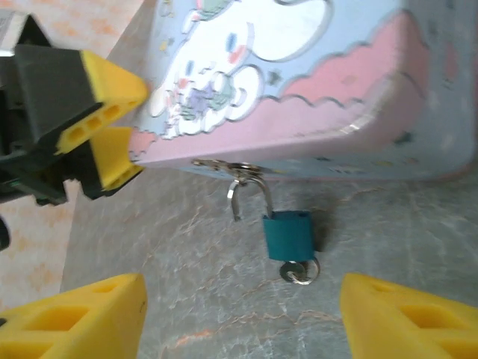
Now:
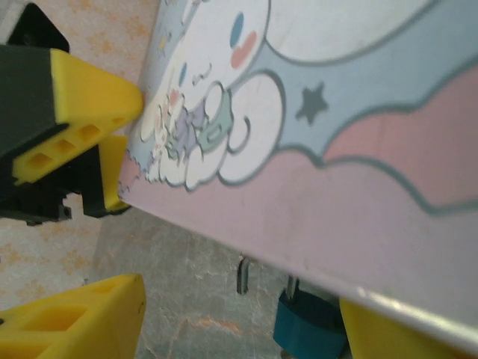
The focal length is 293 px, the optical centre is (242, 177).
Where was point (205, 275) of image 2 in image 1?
[177, 303]
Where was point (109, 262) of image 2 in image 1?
hidden
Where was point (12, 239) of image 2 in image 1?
out of view
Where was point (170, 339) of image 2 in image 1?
out of view
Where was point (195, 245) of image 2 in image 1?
[164, 282]
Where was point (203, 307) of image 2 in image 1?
[179, 330]
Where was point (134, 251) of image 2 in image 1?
hidden
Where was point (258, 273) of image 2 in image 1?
[217, 285]
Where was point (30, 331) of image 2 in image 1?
on the gripper
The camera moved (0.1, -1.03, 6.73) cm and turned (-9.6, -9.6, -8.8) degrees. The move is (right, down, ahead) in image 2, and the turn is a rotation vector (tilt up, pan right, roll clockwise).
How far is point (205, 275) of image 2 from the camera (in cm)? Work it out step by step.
Match in image 1: (177, 303)
Lens distortion: small
Corrected for the turn = (177, 303) rotated by (9.6, 9.6, 8.8) degrees = (216, 239)
Parallax in y = 239 - 275 = -36 px
Pixels from centre = 239 - 177 = 62 px
Depth = (focal length * move down - pixels from centre * move ahead) / parallax = (293 * (-1.03) - 62 * 6.73) / (-36) = (-301.79 - 417.26) / (-36) = -719.05 / (-36) = 20.0 cm
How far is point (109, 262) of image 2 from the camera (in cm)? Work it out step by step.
Match in image 1: hidden, so can't triangulate
Estimated depth ~ 48.6 cm
